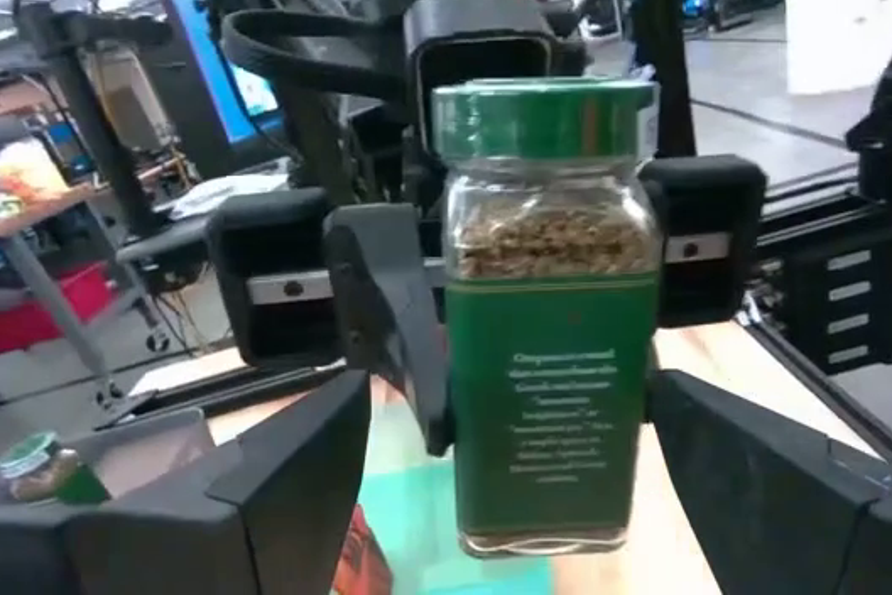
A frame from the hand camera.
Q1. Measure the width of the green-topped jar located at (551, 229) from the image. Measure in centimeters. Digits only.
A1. 4

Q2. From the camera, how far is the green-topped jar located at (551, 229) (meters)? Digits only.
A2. 0.10

